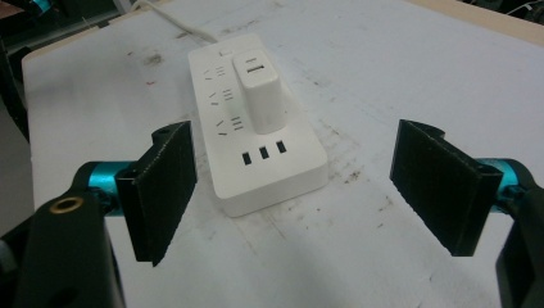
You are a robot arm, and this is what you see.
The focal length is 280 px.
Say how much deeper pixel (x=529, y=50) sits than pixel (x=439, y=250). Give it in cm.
Roughly 10.8 centimetres.
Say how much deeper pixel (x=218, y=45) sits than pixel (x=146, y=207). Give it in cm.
Roughly 25.0 centimetres.
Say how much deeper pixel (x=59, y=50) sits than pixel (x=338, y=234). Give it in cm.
Roughly 25.5 centimetres.
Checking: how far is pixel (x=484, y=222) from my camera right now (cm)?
7.5 centimetres.
